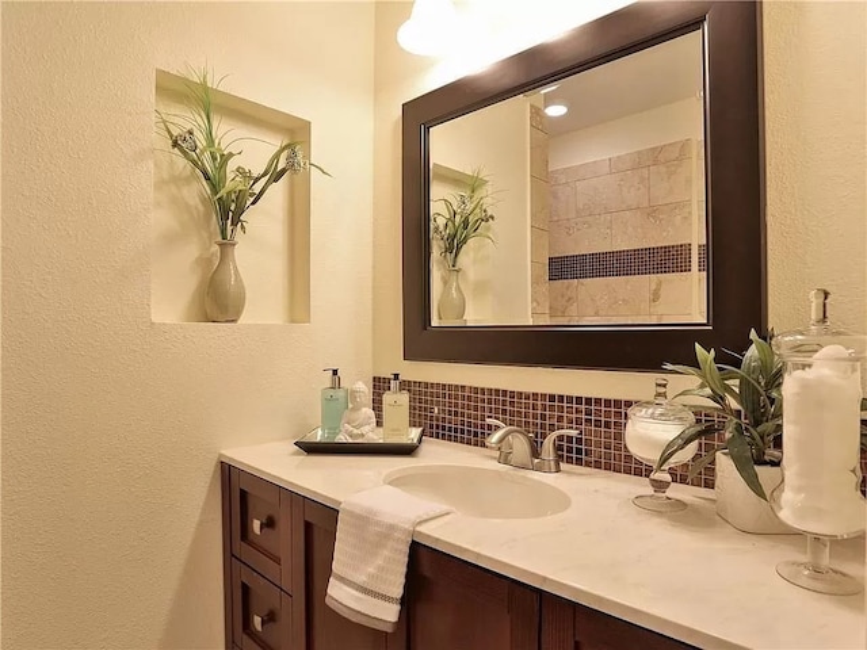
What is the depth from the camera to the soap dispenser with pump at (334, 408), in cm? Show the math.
Edge pixels: (333, 368), (333, 440)
Real size across the view ≈ 20.5 cm
Apparent size = 440 − 368 = 72 px
Focal length ≈ 520 px
Depth = focal length × real size / apparent size = 520 × 20.5 / 72 = 148.1 cm
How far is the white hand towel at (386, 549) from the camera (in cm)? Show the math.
Edge pixels: (404, 491), (343, 617)
Real size across the view ≈ 24.5 cm
Apparent size = √((404 − 343)² + (617 − 491)²) = 140 px
Depth = focal length × real size / apparent size = 520 × 24.5 / 140 = 91.0 cm
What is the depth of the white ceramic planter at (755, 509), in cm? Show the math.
Edge pixels: (718, 452), (796, 533)
Real size across the view ≈ 17.8 cm
Apparent size = √((796 − 718)² + (533 − 452)²) = 112 px
Depth = focal length × real size / apparent size = 520 × 17.8 / 112 = 82.6 cm
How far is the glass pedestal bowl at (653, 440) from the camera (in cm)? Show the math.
Edge pixels: (657, 378), (674, 512)
Real size across the view ≈ 24.7 cm
Apparent size = √((674 − 657)² + (512 − 378)²) = 135 px
Depth = focal length × real size / apparent size = 520 × 24.7 / 135 = 95.1 cm
